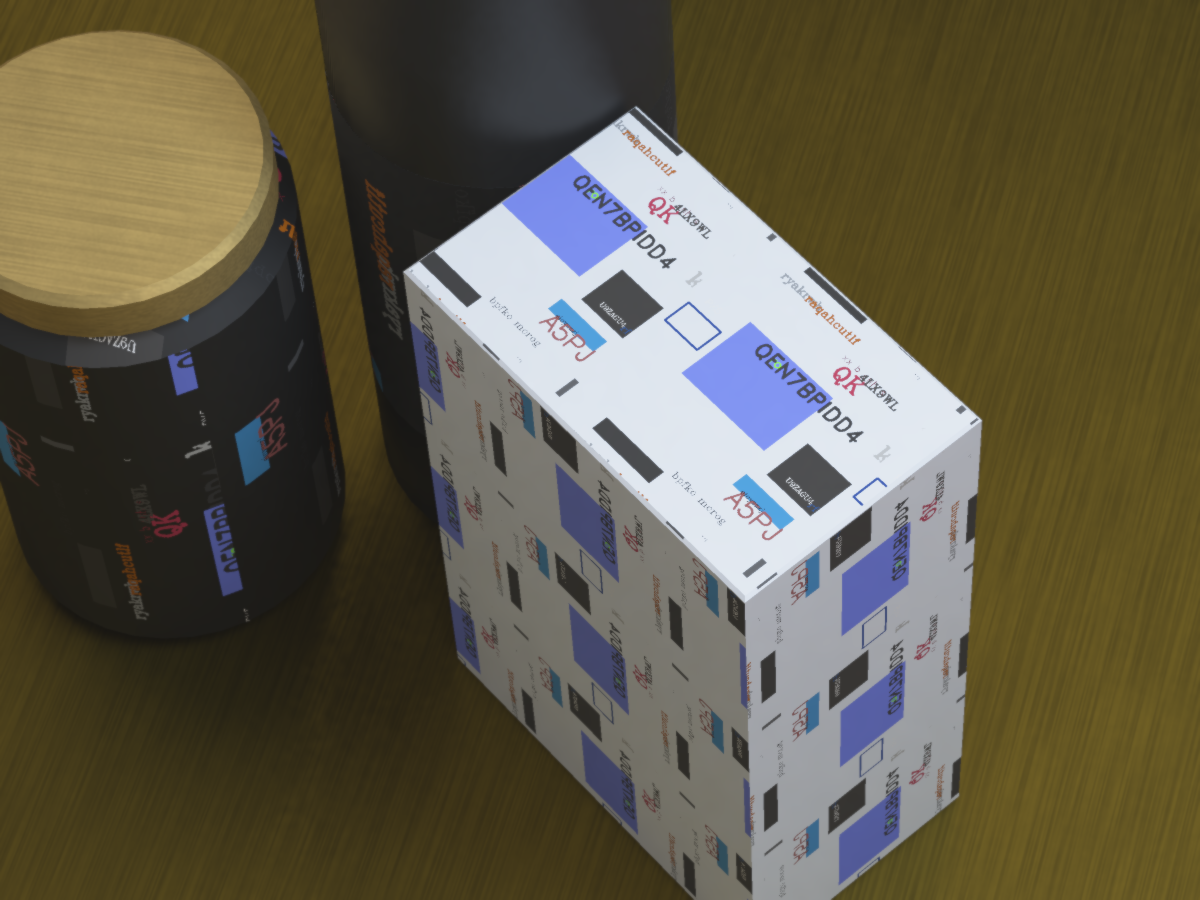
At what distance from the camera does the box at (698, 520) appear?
Approx. 84.6cm.
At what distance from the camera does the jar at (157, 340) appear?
Approx. 91.9cm.
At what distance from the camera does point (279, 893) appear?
Approx. 98.7cm.
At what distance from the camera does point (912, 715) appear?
Approx. 93.8cm.
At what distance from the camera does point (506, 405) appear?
Approx. 88.0cm.
